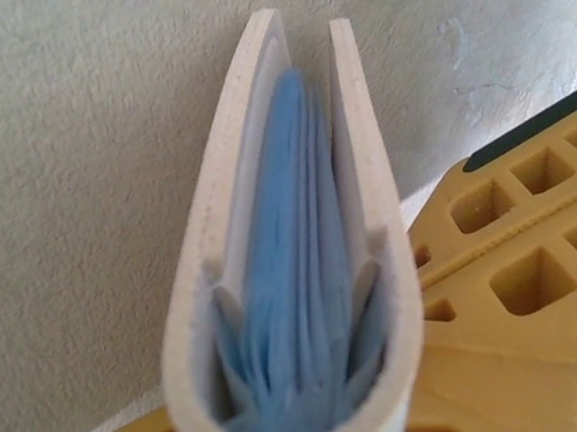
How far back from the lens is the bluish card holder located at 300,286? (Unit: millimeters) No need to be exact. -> Maybe 66 millimetres.
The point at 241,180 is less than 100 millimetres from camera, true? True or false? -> true
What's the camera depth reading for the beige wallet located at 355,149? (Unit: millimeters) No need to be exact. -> It's roughly 71 millimetres from the lens.
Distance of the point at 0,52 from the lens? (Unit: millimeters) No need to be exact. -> That's 64 millimetres.
